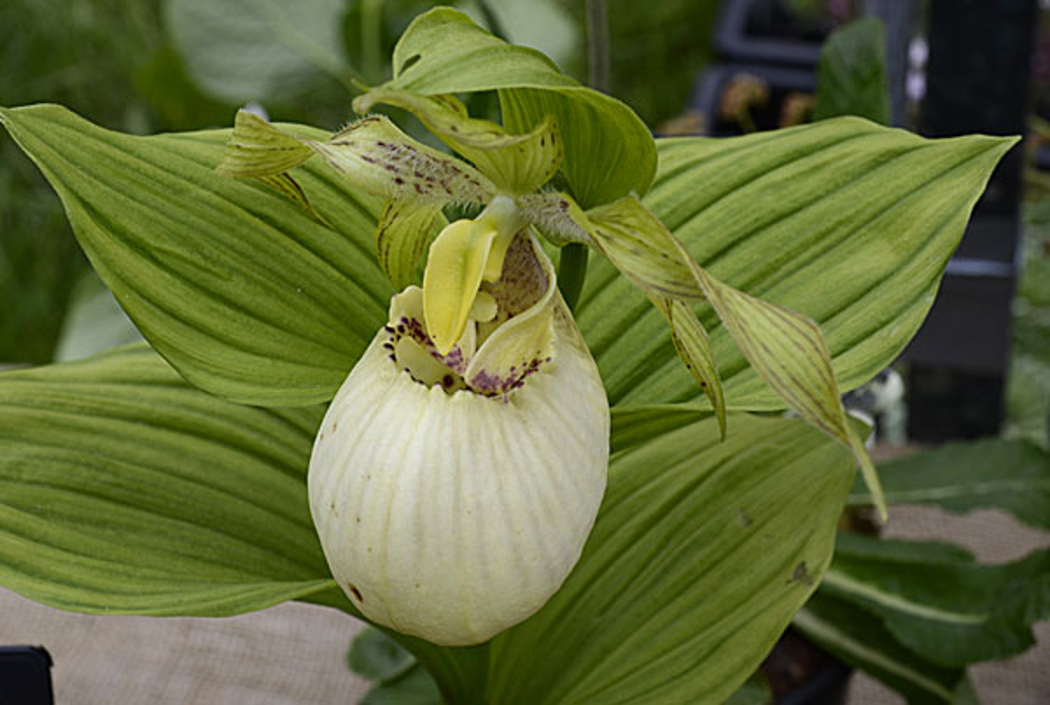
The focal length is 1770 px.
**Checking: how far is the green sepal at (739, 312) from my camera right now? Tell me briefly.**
Depth: 20.9 cm.

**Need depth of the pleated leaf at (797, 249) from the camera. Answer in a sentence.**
The depth is 25.1 cm.

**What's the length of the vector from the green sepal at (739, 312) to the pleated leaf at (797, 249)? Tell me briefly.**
Looks like 4.5 cm.

